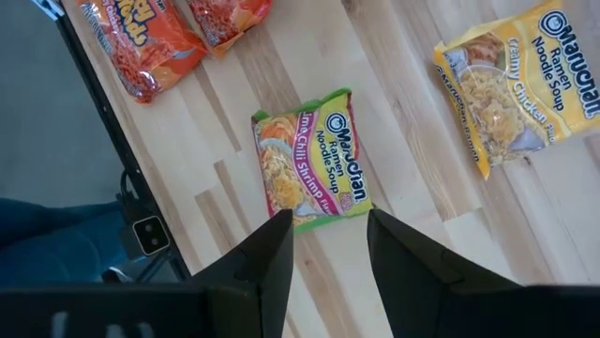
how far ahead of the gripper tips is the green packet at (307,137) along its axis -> Close to 212 millimetres.
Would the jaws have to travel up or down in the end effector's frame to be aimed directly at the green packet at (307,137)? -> Shift down.
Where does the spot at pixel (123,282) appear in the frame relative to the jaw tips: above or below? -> In the frame, the spot at pixel (123,282) is below the jaw tips.
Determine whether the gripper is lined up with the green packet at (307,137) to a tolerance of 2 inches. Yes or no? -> yes
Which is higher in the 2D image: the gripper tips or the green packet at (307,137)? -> In the 2D image, the green packet at (307,137) appears higher than the gripper tips.
